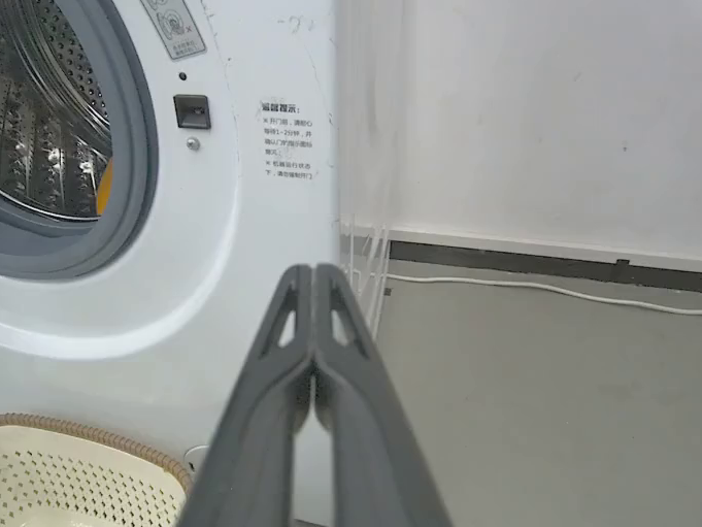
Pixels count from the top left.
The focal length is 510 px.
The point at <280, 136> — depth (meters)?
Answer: I'd say 0.289 m.
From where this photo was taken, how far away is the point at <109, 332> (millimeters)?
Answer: I'd estimate 454 mm.
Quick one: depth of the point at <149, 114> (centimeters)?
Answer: The point at <149, 114> sits about 32.3 cm away.
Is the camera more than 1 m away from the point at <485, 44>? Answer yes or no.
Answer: no
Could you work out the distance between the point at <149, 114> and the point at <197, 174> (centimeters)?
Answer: They're about 5.0 cm apart.
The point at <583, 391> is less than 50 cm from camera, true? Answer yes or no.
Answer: no
